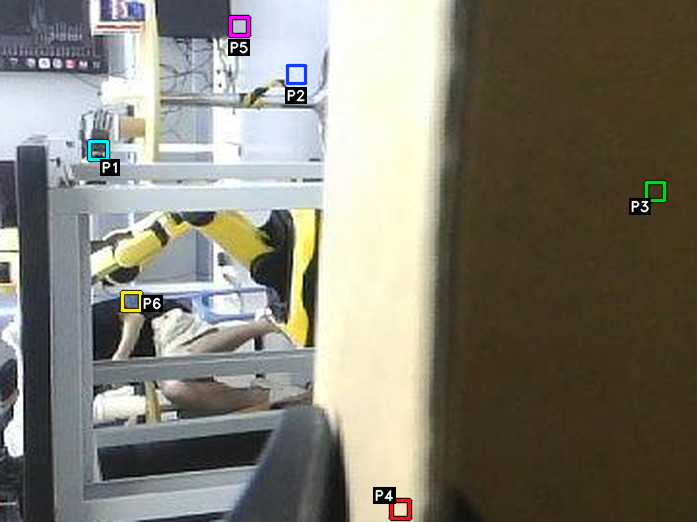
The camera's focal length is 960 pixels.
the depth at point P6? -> 4.91 metres
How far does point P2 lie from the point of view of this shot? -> 4.55 metres
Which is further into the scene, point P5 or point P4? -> Point P5
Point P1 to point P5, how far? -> 1.57 metres
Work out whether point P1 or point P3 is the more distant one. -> Point P1
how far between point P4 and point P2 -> 4.56 metres
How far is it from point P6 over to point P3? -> 4.96 metres
